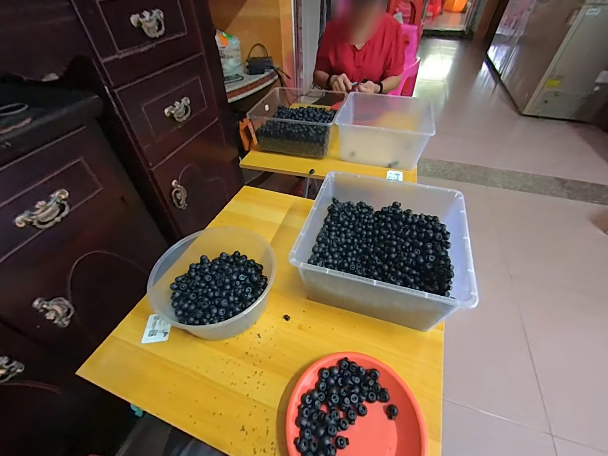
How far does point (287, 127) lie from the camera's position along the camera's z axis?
2.948 feet

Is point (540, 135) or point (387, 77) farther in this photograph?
point (540, 135)

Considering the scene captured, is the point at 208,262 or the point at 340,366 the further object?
the point at 208,262

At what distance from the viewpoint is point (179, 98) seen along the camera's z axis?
0.65 metres

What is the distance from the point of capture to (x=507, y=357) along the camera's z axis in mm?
954

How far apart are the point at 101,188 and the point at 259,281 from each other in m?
0.38

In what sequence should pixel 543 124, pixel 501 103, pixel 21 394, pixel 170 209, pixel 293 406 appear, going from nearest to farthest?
pixel 293 406
pixel 21 394
pixel 170 209
pixel 543 124
pixel 501 103

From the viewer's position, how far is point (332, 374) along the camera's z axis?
1.468 ft

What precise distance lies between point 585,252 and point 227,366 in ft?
5.43

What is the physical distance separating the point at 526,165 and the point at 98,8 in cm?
248.6

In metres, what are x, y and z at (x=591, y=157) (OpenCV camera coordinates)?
(1.708, -0.421, 1.616)

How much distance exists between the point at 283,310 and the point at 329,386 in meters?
0.17

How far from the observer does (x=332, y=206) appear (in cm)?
65.8

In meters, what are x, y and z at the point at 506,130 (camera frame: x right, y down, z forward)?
(1.597, -0.770, 2.141)

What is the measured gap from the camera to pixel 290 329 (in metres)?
0.53

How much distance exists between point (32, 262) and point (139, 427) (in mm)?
650

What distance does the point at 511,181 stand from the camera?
1.50m

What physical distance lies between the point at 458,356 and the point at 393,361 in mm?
802

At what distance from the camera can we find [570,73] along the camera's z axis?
1.70 meters

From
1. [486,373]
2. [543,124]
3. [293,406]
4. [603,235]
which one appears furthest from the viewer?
[543,124]

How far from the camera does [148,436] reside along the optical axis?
2.727 ft

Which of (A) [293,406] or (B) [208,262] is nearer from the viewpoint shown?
(A) [293,406]

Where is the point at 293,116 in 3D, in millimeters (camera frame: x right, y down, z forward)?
(-35, -380, 925)
